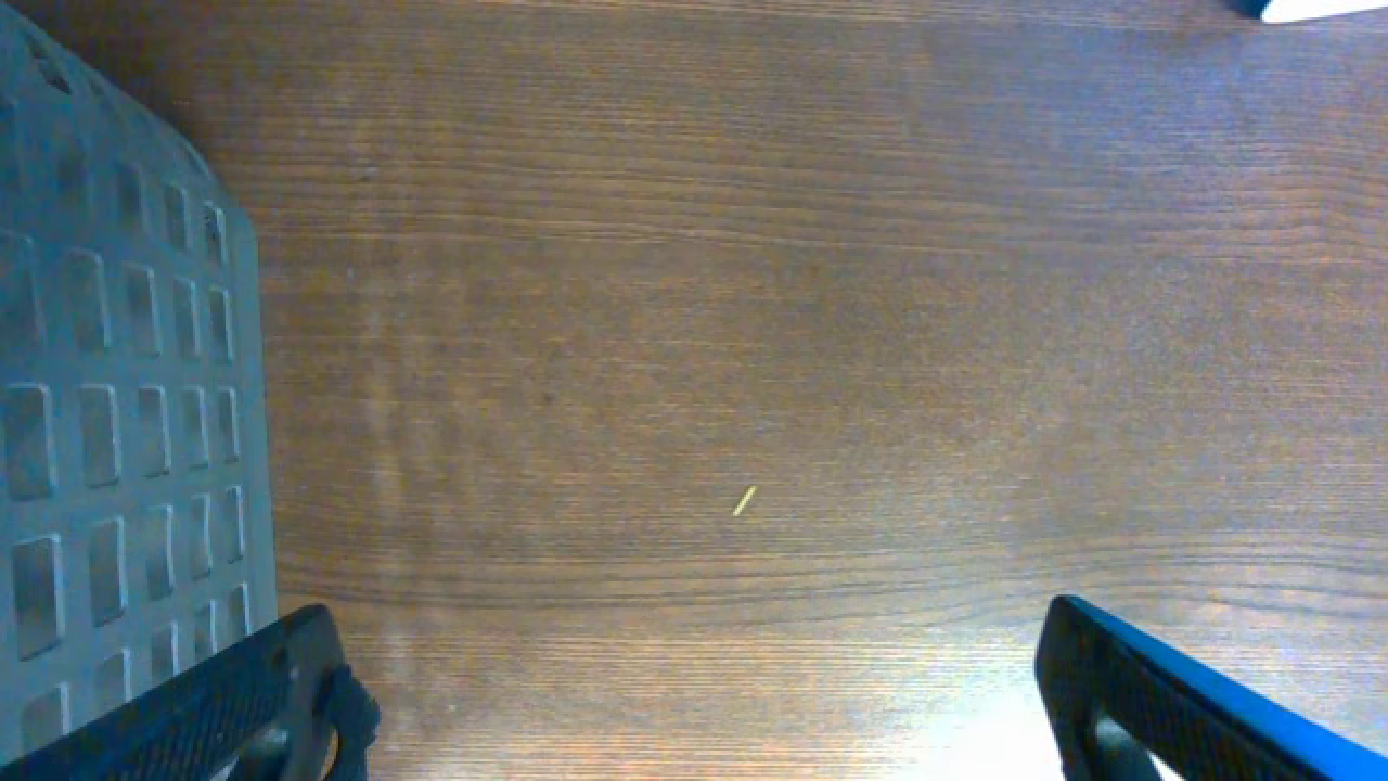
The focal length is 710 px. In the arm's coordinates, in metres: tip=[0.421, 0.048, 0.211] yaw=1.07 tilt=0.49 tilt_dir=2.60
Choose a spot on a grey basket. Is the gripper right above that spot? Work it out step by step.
Grey basket: at (137, 539)
Where the gripper would land: (683, 482)
Offset right in the picture ≈ -0.170 m
Offset up in the picture ≈ -0.010 m
Picture right, in the arm's axes = (cos(yaw), sin(yaw)) = (cos(1.07), sin(1.07)) = (0.480, 0.877)
Picture up, in the arm's axes = (-sin(yaw), cos(yaw)) = (-0.877, 0.480)
Move = offset right × picture right + offset up × picture up = -0.170 × (0.480, 0.877) + (-0.010) × (-0.877, 0.480) = (-0.073, -0.154) m
Target = tip + move = (0.421, 0.048) + (-0.073, -0.154) = (0.348, -0.106) m
Distance to move = √((-0.073)² + (-0.154)²) = 0.170 m
Lined up (within 0.02 m)? 0.170 ≥ 0.02, so no
